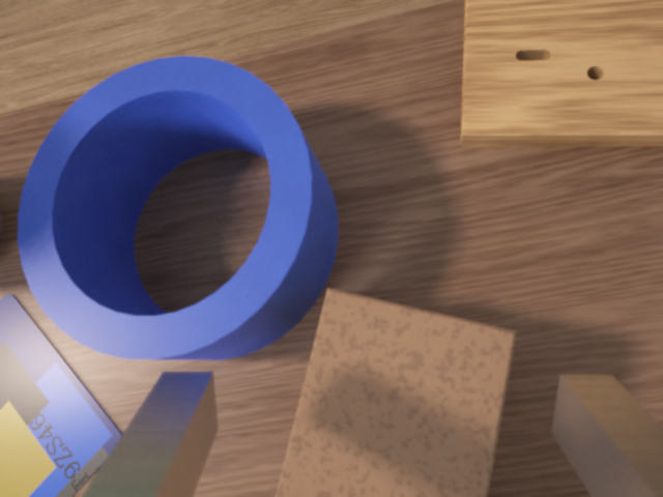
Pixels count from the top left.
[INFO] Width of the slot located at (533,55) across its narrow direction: 0.5 cm
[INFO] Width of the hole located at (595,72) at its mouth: 0.6 cm
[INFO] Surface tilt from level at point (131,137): 90 deg
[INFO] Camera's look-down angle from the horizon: 73 deg
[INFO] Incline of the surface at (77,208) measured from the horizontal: 90 deg
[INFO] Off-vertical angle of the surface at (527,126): 90 deg
